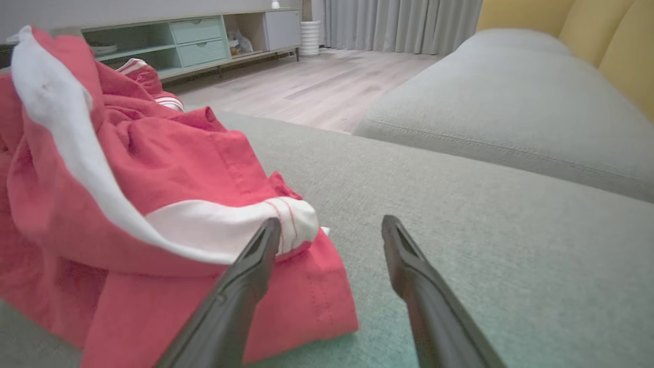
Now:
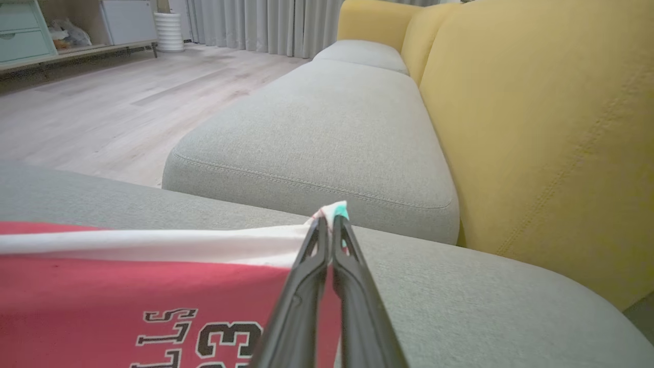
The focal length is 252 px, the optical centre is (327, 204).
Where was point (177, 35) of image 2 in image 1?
[315, 41]
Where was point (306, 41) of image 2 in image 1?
[436, 38]
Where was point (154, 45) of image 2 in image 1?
[297, 50]
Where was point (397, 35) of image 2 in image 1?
[554, 21]
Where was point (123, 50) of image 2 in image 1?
[273, 56]
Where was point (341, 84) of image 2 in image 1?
[511, 65]
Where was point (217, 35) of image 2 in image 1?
[348, 38]
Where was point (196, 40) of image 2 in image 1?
[329, 45]
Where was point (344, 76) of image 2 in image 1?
[510, 58]
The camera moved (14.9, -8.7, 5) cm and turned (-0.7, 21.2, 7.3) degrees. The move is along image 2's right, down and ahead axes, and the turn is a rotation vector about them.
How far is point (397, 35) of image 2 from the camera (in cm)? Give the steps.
In image 1: (554, 21)
Lens distortion: too large to triangulate
Estimated depth ≈ 214.4 cm
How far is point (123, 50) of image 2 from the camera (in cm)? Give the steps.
In image 1: (273, 56)
Lens distortion: too large to triangulate
Estimated depth ≈ 246.2 cm
